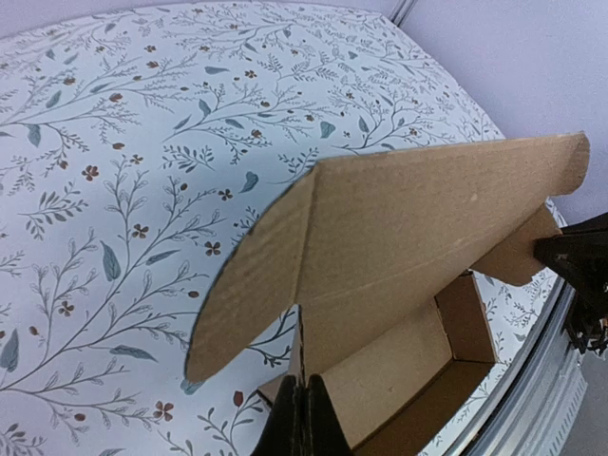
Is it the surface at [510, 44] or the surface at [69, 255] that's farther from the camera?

the surface at [510, 44]

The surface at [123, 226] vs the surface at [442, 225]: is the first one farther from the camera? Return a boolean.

true

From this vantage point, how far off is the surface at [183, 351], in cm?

about 21.1 cm

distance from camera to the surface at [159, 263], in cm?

about 23.6 cm

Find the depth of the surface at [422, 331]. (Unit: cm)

about 25.7 cm

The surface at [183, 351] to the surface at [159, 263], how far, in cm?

about 7.1 cm

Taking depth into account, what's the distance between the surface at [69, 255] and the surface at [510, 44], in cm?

about 83.3 cm

